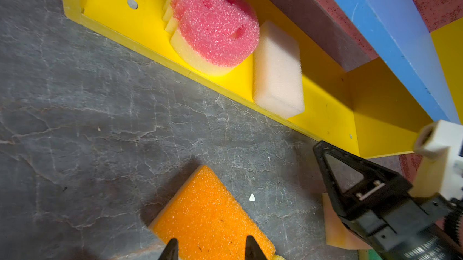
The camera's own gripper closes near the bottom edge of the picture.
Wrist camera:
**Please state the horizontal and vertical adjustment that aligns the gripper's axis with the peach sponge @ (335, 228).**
18.5 centimeters right, 14.2 centimeters down

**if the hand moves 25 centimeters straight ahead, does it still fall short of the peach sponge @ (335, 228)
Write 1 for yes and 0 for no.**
0

